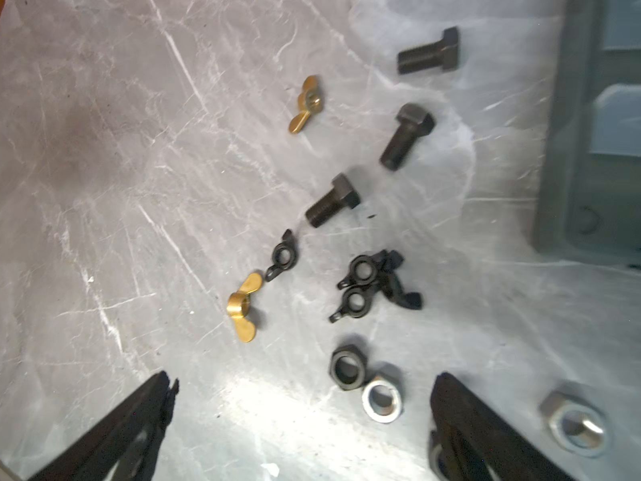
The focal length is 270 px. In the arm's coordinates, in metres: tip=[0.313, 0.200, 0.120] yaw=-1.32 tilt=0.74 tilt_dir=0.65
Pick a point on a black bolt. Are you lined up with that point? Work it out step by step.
Black bolt: pixel (342, 197)
Spot straight below the gripper: (349, 339)
Error right in the image: about 0.005 m, after correcting for the viewing angle (in raw pixels, the point is left of the landing spot)
Error up in the image: about 0.091 m
Image right, in the arm's axes = (cos(yaw), sin(yaw)) = (cos(-1.32), sin(-1.32)) = (0.248, -0.969)
Image up, in the arm's axes = (-sin(yaw), cos(yaw)) = (0.969, 0.248)
Move = error right * image right + error up * image up = 0.005 * (0.248, -0.969) + 0.091 * (0.969, 0.248) = (0.089, 0.018) m
New position = tip + move = (0.313, 0.200) + (0.089, 0.018) = (0.402, 0.218) m
Length of the move = sqrt(0.089^2 + 0.018^2) = 0.091 m
Lined up (within 0.02 m)? 0.091 >= 0.02, so no
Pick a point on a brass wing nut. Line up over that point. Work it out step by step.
Brass wing nut: pixel (238, 306)
Spot straight below the gripper: (349, 339)
Error right in the image: about -0.081 m
Error up in the image: about 0.022 m
Image right, in the arm's axes = (cos(yaw), sin(yaw)) = (cos(-1.32), sin(-1.32)) = (0.248, -0.969)
Image up, in the arm's axes = (-sin(yaw), cos(yaw)) = (0.969, 0.248)
Move = error right * image right + error up * image up = -0.081 * (0.248, -0.969) + 0.022 * (0.969, 0.248) = (0.001, 0.084) m
New position = tip + move = (0.313, 0.200) + (0.001, 0.084) = (0.314, 0.284) m
Length of the move = sqrt(0.001^2 + 0.084^2) = 0.084 m
Lined up before the move (within 0.02 m)? 0.084 >= 0.02, so no
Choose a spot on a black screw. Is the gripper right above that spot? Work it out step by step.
Black screw: pixel (417, 121)
Spot straight below the gripper: (349, 339)
Error right in the image: about 0.056 m
Error up in the image: about 0.134 m
Image right, in the arm's axes = (cos(yaw), sin(yaw)) = (cos(-1.32), sin(-1.32)) = (0.248, -0.969)
Image up, in the arm's axes = (-sin(yaw), cos(yaw)) = (0.969, 0.248)
Move = error right * image right + error up * image up = 0.056 * (0.248, -0.969) + 0.134 * (0.969, 0.248) = (0.144, -0.021) m
New position = tip + move = (0.313, 0.200) + (0.144, -0.021) = (0.457, 0.179) m
Length of the move = sqrt(0.144^2 + (-0.021)^2) = 0.146 m
Lined up (within 0.02 m)? 0.146 >= 0.02, so no
